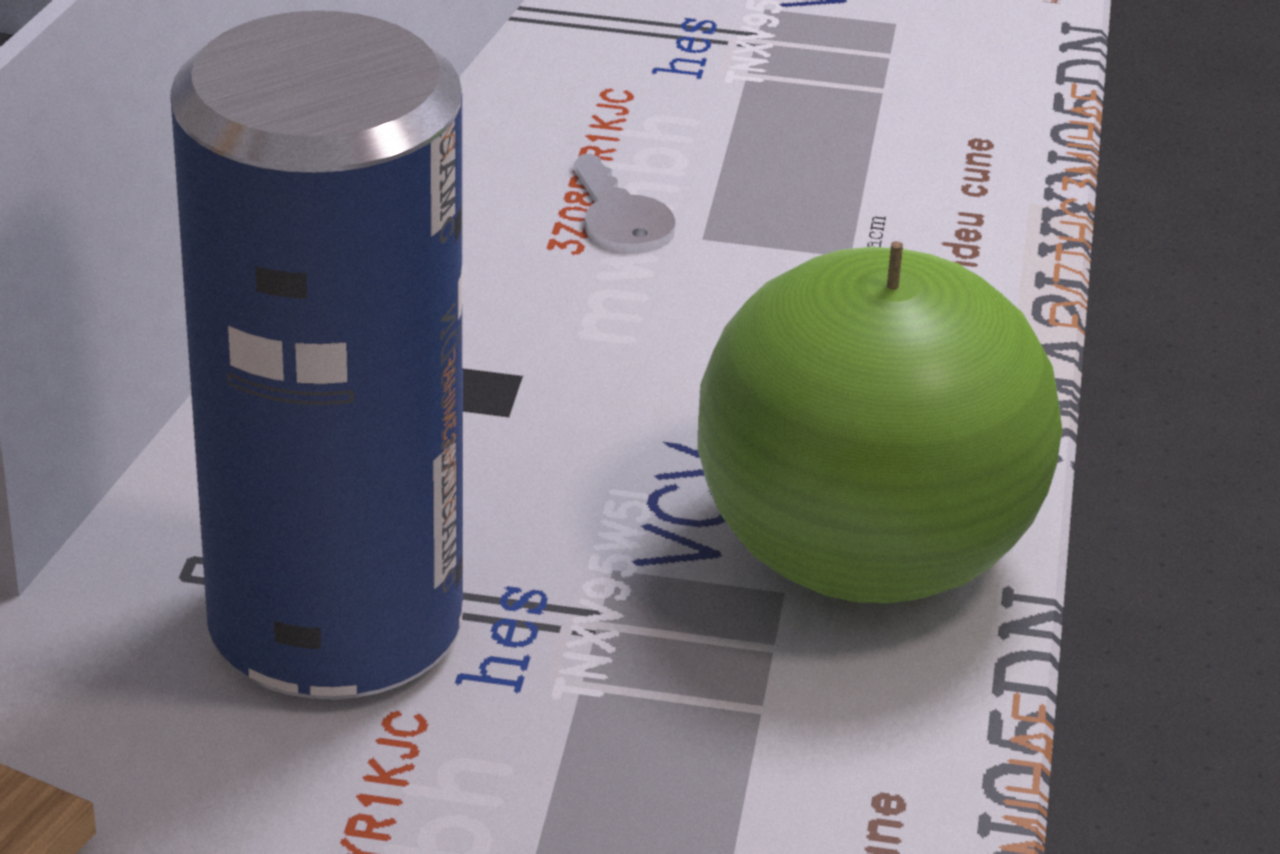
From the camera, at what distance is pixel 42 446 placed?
61.8 cm

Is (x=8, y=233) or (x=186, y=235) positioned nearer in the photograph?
(x=186, y=235)

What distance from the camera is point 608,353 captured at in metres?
0.70

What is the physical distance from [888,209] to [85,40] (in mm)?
240

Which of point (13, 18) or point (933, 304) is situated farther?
point (13, 18)

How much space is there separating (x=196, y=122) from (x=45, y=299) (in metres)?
0.09

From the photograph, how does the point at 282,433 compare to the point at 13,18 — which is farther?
the point at 13,18

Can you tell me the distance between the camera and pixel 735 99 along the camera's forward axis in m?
0.80

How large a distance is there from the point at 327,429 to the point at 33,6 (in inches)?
10.04

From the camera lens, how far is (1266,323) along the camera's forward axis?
1795 mm

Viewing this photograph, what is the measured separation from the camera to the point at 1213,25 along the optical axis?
6.851 feet

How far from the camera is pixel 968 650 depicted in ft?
2.04

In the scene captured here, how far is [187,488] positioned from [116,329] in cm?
4.1

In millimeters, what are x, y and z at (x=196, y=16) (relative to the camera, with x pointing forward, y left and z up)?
(638, 96, 89)

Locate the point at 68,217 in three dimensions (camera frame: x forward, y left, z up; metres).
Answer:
(0.604, 0.117, 0.043)

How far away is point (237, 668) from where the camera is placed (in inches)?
23.66

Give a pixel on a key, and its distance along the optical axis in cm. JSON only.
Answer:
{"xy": [622, 212], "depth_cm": 74.5}

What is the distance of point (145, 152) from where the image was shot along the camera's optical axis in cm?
63.1
